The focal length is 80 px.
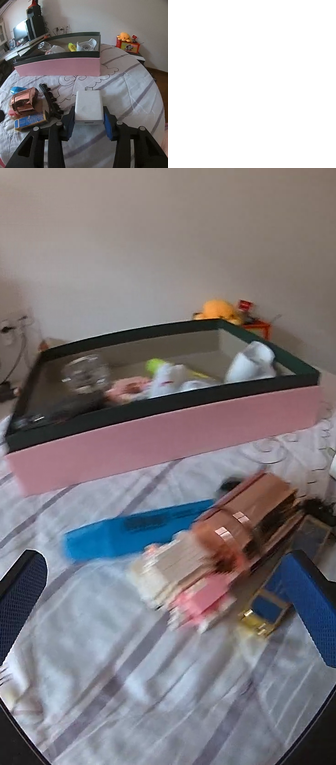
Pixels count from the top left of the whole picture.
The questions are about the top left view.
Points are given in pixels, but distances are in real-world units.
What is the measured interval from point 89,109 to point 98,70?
3.54 inches

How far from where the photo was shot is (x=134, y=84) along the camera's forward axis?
5.56 inches

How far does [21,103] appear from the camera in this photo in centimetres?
9.9

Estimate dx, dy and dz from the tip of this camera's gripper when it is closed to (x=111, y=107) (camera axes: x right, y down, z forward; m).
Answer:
(0.035, -0.007, -0.011)

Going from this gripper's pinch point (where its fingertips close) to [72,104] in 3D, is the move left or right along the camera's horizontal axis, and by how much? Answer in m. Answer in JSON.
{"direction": "left", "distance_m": 0.028}

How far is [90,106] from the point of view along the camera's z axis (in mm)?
101

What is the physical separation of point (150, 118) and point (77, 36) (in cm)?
38.3

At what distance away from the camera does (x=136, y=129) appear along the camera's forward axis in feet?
0.201

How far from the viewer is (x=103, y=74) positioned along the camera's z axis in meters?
0.174

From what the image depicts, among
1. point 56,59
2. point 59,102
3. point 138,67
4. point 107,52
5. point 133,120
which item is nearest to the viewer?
point 133,120

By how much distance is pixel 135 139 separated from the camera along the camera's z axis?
0.178ft

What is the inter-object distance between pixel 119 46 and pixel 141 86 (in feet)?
3.291

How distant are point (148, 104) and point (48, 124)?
17.8cm

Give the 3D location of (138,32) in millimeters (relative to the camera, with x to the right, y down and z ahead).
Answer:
(829, -818, 830)

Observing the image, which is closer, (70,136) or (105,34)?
(70,136)

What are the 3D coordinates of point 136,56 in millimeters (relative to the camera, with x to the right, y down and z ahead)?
(696, -377, 851)

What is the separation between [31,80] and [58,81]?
0.302 feet

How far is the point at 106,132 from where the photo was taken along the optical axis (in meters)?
0.089

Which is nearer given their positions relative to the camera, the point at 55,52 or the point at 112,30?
the point at 55,52

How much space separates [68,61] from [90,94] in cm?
8.5

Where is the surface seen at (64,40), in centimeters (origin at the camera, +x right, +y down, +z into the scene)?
(-9.6, -20.8, 33.6)

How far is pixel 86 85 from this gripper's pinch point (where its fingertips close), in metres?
0.050

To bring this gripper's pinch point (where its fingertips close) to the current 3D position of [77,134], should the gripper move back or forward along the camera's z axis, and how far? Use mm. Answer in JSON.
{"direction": "back", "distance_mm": 35}

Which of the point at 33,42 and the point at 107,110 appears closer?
the point at 107,110

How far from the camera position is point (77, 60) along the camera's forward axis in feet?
0.501

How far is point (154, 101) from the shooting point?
0.351ft

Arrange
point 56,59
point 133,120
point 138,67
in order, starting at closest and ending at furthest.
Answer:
point 133,120 < point 56,59 < point 138,67
